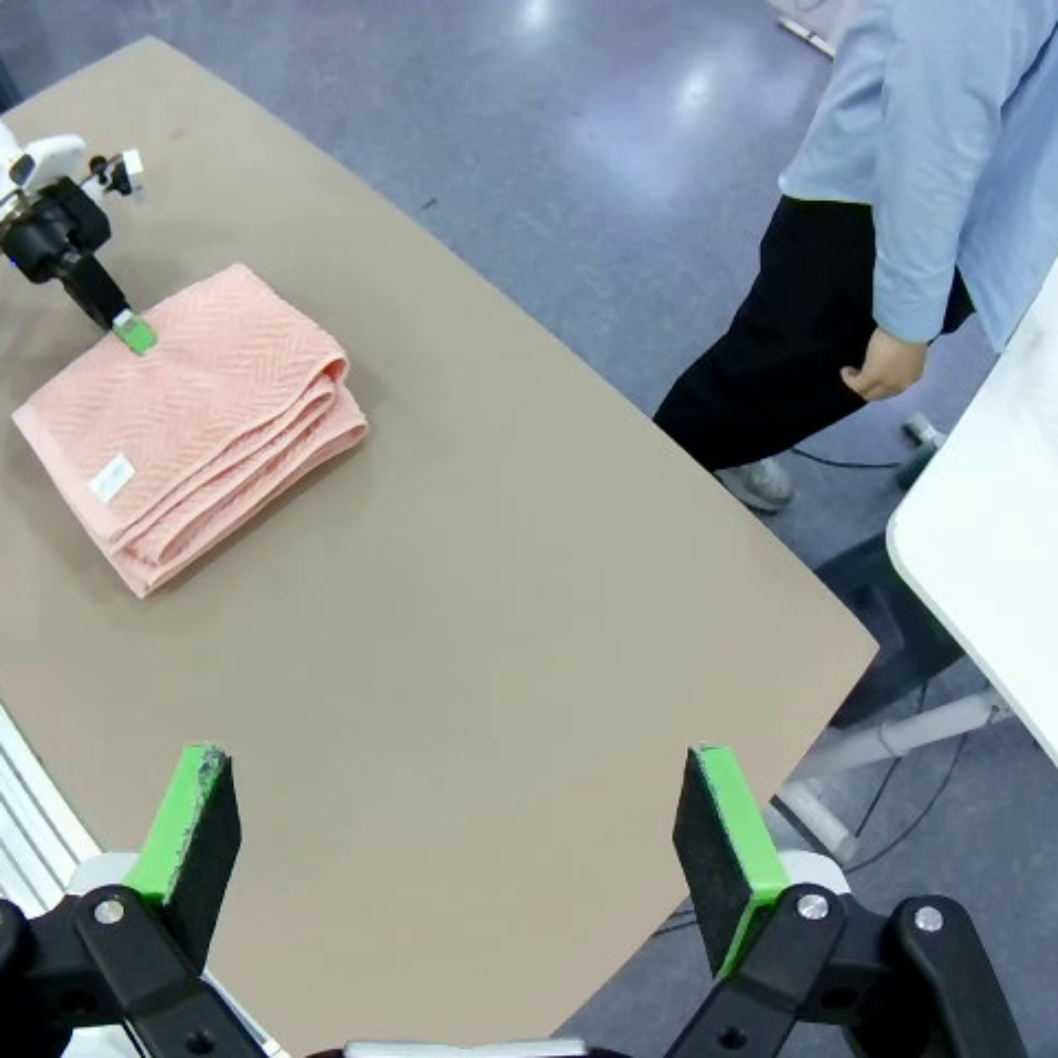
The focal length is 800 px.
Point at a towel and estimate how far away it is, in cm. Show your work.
Position in the image: (162, 446)
Opposite edges: (72, 506), (317, 327)
Apparent span = √((317 − 72)² + (506 − 327)²) = 303 px
Actual span ≈ 25.3 cm
Depth = focal length × actual span / apparent span = 800 × 25.3 / 303 = 66.8 cm
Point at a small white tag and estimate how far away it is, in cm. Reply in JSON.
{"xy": [117, 472], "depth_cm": 61.5}
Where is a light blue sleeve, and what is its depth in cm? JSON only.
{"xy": [962, 54], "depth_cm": 48.8}
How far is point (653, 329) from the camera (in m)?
1.850
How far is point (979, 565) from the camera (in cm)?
69.9
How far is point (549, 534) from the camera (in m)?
0.671
